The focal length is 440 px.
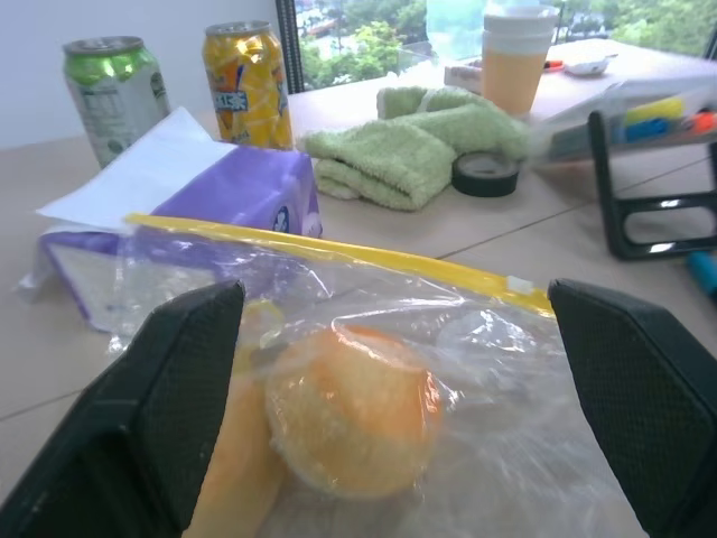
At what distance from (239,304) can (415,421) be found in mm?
78

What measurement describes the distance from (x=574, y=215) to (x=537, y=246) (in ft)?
0.180

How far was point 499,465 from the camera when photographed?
6.06 inches

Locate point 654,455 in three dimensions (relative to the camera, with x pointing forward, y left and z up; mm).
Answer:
(65, -44, -28)

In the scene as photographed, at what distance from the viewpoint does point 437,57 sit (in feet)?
1.793

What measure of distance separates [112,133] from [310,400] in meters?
0.245

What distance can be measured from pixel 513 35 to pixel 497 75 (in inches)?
1.55

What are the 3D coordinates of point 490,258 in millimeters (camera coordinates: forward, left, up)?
(278, -83, 7)

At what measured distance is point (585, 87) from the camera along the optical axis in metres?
0.560

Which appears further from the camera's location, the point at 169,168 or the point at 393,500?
the point at 169,168

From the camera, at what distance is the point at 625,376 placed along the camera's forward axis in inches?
2.82

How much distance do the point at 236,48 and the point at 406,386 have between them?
0.276m

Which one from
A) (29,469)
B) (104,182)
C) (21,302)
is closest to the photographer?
(29,469)

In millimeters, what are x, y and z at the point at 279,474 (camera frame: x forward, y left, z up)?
(149, 26, -69)

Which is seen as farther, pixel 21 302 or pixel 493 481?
pixel 21 302

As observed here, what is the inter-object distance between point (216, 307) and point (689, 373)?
3.01 inches

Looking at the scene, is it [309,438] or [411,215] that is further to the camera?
[411,215]

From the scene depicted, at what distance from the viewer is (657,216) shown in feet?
1.001

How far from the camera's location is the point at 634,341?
69 mm

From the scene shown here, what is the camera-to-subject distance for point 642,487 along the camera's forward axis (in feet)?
0.223

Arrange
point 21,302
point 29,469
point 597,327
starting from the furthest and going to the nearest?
point 21,302 > point 597,327 > point 29,469

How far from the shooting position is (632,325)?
0.070 meters

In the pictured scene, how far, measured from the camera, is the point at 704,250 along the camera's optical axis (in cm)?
27.0
